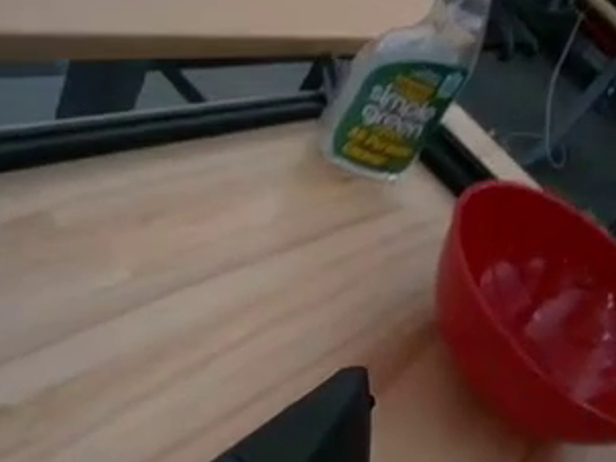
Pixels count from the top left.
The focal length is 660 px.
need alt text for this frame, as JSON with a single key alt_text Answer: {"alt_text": "Blurry wrist-camera view of a wooden tabletop with a cleaner bottle and a red bowl"}
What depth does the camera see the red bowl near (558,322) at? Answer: I'd estimate 23.3 in.
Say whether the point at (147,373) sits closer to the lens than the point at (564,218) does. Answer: yes
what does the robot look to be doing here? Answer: It's probably doing a tabletop pick-and-place, though nothing is clearly in the gripper so the exact task isn't certain.
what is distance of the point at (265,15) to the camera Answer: About 29.1 in from the camera.
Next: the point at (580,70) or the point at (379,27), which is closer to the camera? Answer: Should be the point at (379,27).
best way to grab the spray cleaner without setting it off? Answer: Grip the body, avoid the trigger
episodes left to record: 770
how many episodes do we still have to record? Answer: 770 episodes
